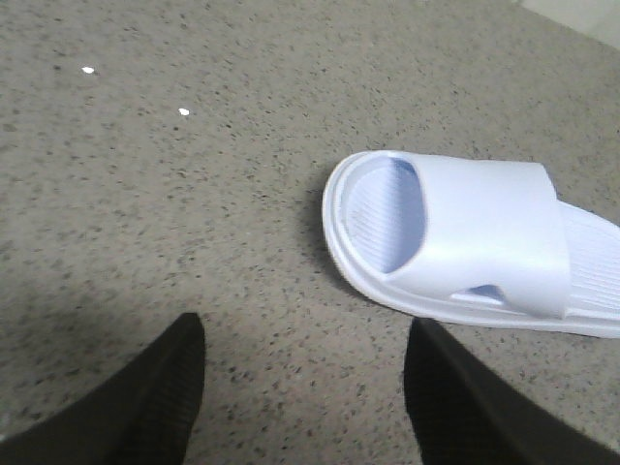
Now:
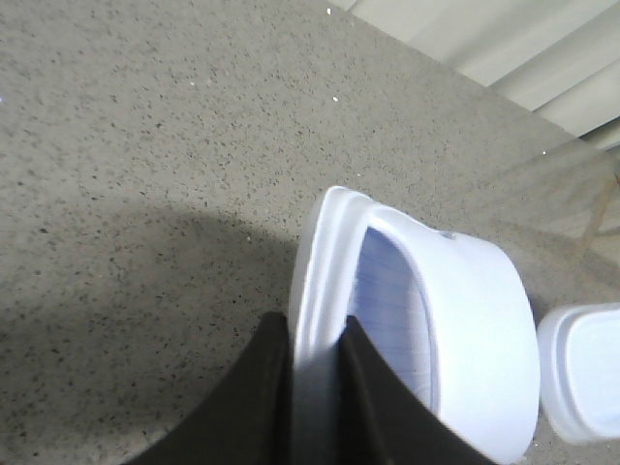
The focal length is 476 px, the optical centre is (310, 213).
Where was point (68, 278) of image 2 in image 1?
[240, 161]
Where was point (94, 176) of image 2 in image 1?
[267, 97]
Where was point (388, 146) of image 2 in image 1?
[556, 117]
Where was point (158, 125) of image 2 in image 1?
[321, 68]
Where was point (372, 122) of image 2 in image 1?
[537, 93]
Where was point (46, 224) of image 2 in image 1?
[229, 122]
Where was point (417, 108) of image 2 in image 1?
[595, 87]
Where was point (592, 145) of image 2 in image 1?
out of view
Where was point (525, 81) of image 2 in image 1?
out of view
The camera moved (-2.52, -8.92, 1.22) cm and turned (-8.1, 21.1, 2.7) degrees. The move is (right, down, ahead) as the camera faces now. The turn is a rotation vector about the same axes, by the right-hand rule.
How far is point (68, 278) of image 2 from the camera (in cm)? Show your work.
Same point in image 1: (240, 161)
Lens distortion: small
Without the rotation = (240, 161) rotated by (8.1, -21.1, -2.7) degrees = (31, 87)
Parallax in y = 87 − 278 = -191 px
Pixels from centre = 87 − 213 = -126 px
Depth = (focal length × move down − pixels from centre × move ahead) ÷ parallax = (476 × (-8.92) − (-126) × 1.22) ÷ (-191) = (-4245.92 − (-153.72)) ÷ (-191) = -4092.2 ÷ (-191) = 21.4 cm
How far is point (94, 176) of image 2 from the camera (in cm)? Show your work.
Same point in image 1: (267, 97)
Lens distortion: small
Without the rotation = (267, 97) rotated by (8.1, -21.1, -2.7) degrees = (59, 11)
Parallax in y = 11 − 176 = -165 px
Pixels from centre = 11 − 213 = -202 px
Depth = (focal length × move down − pixels from centre × move ahead) ÷ parallax = (476 × (-8.92) − (-202) × 1.22) ÷ (-165) = (-4245.92 − (-246.44)) ÷ (-165) = -3999.48 ÷ (-165) = 24.2 cm
